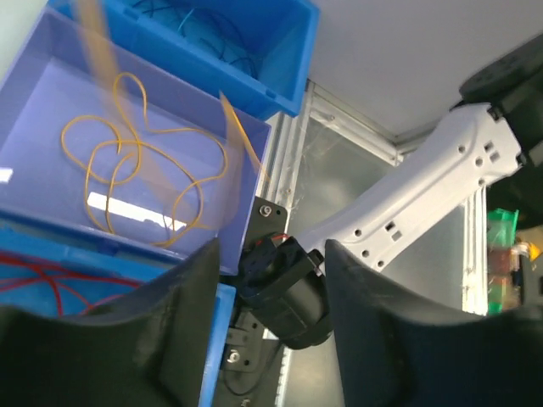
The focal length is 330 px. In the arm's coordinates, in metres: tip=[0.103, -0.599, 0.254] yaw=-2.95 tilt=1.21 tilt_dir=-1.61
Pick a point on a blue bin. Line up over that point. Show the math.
Blue bin: at (248, 50)
Spot straight below the gripper: (153, 274)
Offset right in the image: about 0.093 m
Offset up in the image: about 0.302 m
Image right, in the arm's axes = (cos(yaw), sin(yaw)) = (cos(-2.95), sin(-2.95)) = (-0.982, -0.190)
Image up, in the arm's axes = (-sin(yaw), cos(yaw)) = (0.190, -0.982)
Move = offset right * image right + offset up * image up = 0.093 * (-0.982, -0.190) + 0.302 * (0.190, -0.982) = (-0.034, -0.314) m
Goal = tip + move = (0.103, -0.599) + (-0.034, -0.314) = (0.069, -0.913) m
Distance to move = sqrt((-0.034)^2 + (-0.314)^2) = 0.316 m
Lined up already (within 0.02 m)? 0.316 >= 0.02, so no
